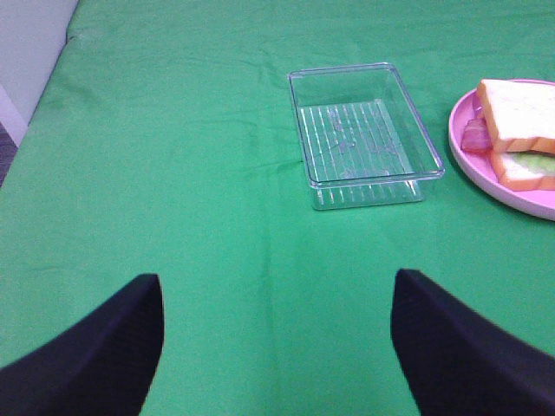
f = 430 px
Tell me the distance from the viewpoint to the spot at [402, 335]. Around 0.112 m
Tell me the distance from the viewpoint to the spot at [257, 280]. Around 0.397 m
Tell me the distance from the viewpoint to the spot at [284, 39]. Around 0.669 m
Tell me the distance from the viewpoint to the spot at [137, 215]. Around 0.450 m
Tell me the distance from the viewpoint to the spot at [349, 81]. Around 0.547 m
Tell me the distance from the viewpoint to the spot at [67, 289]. Around 0.397 m
